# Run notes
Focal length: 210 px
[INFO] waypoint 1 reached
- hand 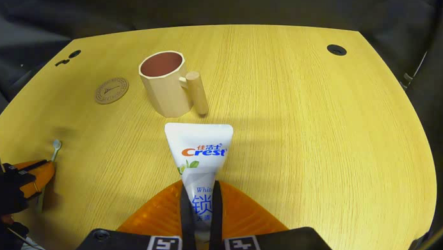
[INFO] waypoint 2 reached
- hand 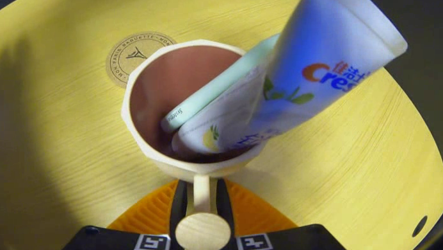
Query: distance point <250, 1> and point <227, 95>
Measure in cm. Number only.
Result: 28.1
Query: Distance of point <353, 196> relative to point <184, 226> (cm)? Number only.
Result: 18.5
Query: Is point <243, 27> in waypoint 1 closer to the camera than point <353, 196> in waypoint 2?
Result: No
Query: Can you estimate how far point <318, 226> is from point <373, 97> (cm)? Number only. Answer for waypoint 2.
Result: 23.4
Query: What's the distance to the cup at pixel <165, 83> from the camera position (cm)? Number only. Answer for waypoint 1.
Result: 28.7
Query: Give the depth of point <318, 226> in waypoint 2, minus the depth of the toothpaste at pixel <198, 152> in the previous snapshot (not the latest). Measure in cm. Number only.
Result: -6.5
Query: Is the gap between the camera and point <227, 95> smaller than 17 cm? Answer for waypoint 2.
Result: Yes
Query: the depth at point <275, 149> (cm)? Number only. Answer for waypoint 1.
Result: 29.4
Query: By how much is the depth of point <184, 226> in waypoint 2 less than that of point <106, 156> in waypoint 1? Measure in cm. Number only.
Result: 22.4
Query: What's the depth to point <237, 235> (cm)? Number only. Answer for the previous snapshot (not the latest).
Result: 8.5
